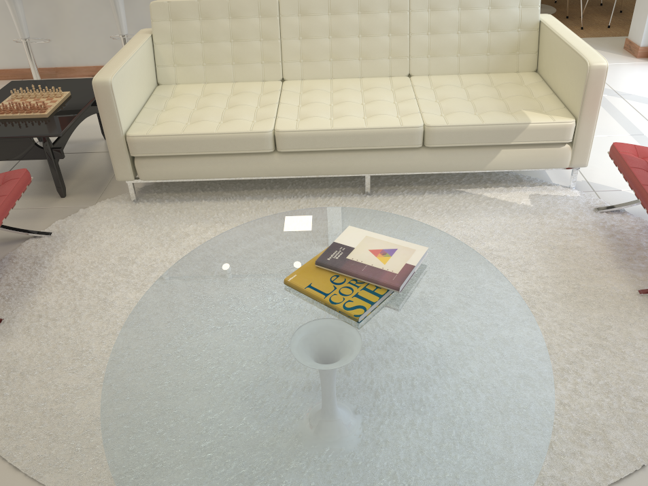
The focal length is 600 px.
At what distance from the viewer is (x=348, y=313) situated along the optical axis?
1938 millimetres

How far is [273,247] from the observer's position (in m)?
2.29

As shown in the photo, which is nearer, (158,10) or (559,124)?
(559,124)

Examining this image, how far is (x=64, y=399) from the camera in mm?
2249

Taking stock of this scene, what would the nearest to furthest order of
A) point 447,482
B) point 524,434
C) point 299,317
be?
point 447,482 → point 524,434 → point 299,317

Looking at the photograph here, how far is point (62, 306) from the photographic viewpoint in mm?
2669

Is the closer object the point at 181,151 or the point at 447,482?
the point at 447,482

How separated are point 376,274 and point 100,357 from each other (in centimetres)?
117

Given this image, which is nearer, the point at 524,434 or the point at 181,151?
the point at 524,434

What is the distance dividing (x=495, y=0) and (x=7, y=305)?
3080 millimetres

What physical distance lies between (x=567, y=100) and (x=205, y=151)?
1951mm

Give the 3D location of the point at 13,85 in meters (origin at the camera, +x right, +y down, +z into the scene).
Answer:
(-2.04, -1.03, 3.90)

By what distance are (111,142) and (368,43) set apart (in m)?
1.61

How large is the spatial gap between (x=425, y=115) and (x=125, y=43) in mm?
2786

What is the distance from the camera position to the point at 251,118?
326 cm

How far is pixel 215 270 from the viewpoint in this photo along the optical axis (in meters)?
2.19

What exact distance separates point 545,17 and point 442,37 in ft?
2.09

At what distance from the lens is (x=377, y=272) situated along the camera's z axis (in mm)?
2051

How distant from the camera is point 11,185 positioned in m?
2.80

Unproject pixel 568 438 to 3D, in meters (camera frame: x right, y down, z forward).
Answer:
(0.81, 0.64, 2.02)

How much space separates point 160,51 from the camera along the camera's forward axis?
3.64 meters

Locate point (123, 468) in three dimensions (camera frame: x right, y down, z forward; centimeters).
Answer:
(-50, 56, 154)

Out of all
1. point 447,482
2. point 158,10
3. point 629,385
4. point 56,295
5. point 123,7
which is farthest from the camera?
point 123,7
